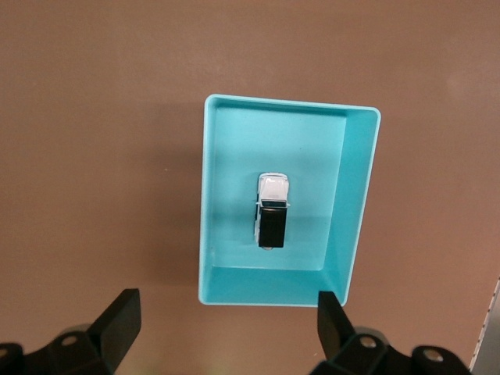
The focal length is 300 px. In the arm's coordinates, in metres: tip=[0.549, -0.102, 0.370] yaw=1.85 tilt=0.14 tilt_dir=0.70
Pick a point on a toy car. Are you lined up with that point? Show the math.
Toy car: at (273, 183)
Where the gripper would land: (231, 172)
Offset right in the picture: about 0.069 m
Offset up in the picture: about -0.014 m
Picture right, in the arm's axes = (cos(yaw), sin(yaw)) = (cos(1.85), sin(1.85)) = (-0.276, 0.961)
Picture up, in the arm's axes = (-sin(yaw), cos(yaw)) = (-0.961, -0.276)
Move = offset right * picture right + offset up * picture up = 0.069 * (-0.276, 0.961) + (-0.014) * (-0.961, -0.276) = (-0.006, 0.070) m
Goal = tip + move = (0.549, -0.102) + (-0.006, 0.070) = (0.543, -0.032) m
Distance to move = sqrt((-0.006)^2 + 0.070^2) = 0.070 m
Lined up (within 0.02 m)? 0.070 >= 0.02, so no
